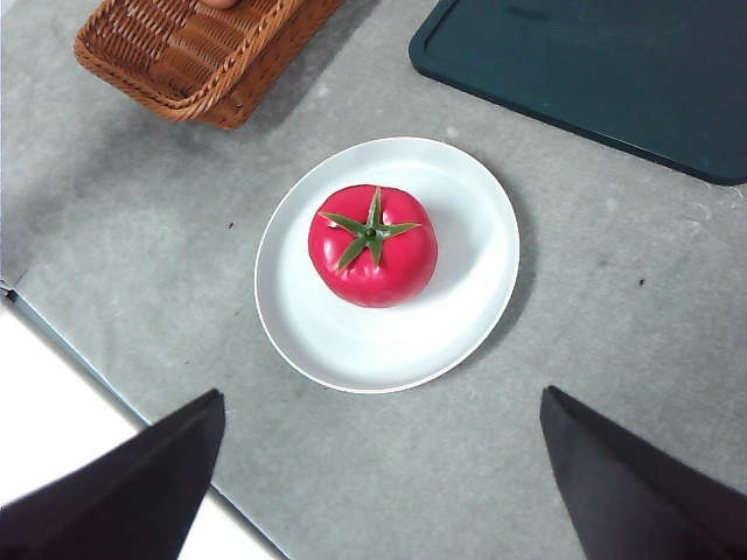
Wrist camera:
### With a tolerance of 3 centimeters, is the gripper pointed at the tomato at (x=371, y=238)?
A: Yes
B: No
A

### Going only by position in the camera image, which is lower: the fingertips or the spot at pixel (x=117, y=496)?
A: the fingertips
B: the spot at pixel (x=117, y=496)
B

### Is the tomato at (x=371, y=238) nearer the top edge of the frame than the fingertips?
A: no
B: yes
B

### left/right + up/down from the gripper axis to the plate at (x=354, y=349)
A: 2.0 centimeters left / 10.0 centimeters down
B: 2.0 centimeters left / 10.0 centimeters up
A

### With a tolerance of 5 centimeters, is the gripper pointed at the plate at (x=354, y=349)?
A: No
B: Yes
A

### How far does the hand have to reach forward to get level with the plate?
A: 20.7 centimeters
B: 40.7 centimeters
A

